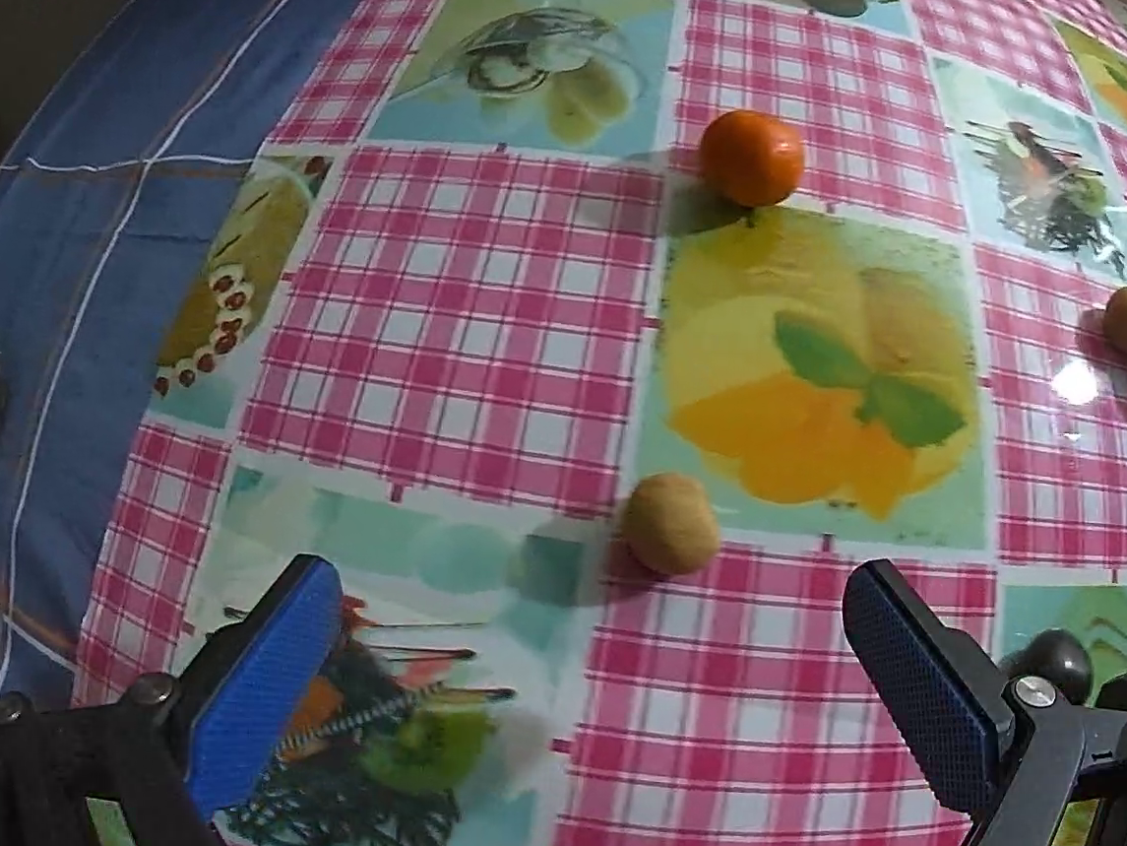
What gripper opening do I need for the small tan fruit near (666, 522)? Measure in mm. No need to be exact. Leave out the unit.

23

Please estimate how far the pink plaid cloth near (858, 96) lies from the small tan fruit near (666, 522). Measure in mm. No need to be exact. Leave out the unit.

205

